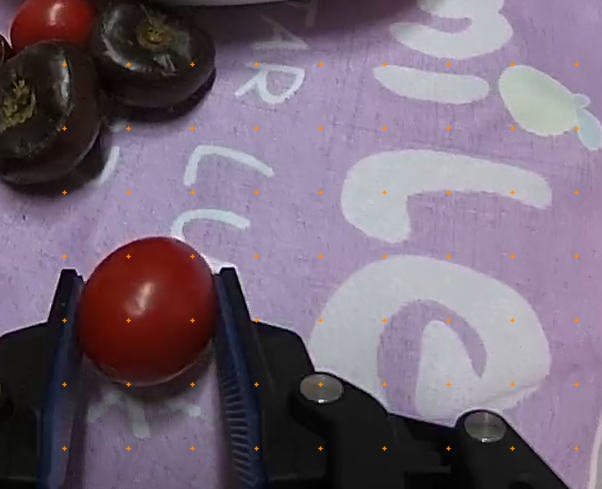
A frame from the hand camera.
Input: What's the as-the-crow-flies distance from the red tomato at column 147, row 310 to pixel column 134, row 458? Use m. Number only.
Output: 0.043
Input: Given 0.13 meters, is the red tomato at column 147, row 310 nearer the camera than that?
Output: yes
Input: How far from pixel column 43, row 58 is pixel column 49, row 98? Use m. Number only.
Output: 0.014
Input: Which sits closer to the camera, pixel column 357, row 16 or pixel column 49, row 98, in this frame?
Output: pixel column 49, row 98
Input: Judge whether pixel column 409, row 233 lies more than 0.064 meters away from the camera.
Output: yes
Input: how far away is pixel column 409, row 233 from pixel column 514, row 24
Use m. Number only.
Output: 0.106
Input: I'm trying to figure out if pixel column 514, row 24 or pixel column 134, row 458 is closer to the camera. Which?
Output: pixel column 134, row 458
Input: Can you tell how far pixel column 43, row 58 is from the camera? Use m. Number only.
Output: 0.134
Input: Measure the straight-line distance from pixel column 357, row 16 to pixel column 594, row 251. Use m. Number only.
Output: 0.118
